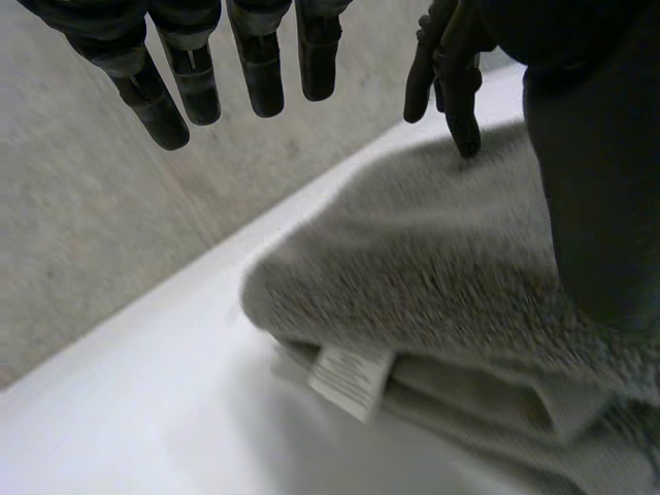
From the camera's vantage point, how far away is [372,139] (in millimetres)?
802

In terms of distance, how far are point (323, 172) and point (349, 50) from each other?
239 mm

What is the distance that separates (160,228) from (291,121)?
0.290 metres

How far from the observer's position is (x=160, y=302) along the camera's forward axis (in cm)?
52.8

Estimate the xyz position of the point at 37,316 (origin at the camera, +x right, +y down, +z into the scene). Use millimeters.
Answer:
(-408, 91, 557)

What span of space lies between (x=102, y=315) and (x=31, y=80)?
1.089 feet

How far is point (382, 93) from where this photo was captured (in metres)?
0.804

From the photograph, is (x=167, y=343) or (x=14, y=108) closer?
(x=167, y=343)

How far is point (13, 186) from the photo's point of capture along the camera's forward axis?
20.93 inches

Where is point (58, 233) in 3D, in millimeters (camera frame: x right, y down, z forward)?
(-381, -24, 561)

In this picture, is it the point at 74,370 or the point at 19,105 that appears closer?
the point at 74,370

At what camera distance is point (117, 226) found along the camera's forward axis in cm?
59.6

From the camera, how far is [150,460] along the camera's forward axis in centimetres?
23.0

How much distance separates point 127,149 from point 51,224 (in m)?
0.148

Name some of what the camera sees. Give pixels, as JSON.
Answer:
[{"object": "white tag", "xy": [351, 380]}]

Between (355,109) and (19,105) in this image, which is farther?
(355,109)

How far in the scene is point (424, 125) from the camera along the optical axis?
0.712 metres

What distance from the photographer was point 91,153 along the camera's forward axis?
1.875ft
